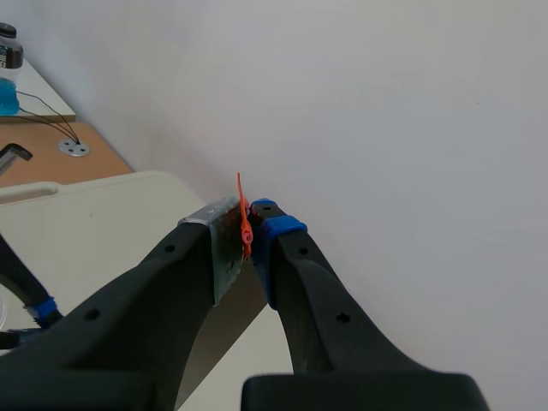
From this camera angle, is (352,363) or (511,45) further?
(511,45)

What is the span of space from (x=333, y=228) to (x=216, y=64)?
434 millimetres

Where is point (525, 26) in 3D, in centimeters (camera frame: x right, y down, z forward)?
(33.9, -24.3, 45.6)

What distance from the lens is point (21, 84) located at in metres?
0.986

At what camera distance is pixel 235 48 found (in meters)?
0.693

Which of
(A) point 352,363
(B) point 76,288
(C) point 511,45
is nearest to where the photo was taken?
(A) point 352,363

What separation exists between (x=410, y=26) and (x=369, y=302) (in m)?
0.515

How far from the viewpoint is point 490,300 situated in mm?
575

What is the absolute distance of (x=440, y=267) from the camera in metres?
0.602

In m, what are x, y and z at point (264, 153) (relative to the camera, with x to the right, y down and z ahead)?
(-0.033, -0.107, 0.729)

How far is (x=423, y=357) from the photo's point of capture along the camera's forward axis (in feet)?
2.196

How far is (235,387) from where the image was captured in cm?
42.6

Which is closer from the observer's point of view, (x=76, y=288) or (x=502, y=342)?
(x=76, y=288)

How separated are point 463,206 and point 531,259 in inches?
5.07

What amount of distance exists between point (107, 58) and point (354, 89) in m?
0.700

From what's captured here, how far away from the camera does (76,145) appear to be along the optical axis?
93.8 centimetres

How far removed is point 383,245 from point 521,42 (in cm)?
38.3

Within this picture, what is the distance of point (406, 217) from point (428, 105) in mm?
196

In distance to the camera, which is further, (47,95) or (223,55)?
(47,95)

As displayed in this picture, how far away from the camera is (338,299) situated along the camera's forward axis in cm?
7.1

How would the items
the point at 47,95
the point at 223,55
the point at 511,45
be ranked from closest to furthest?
the point at 511,45 < the point at 223,55 < the point at 47,95

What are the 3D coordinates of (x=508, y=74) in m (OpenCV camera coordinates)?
(0.331, -0.187, 0.479)

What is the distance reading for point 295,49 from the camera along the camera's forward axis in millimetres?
628
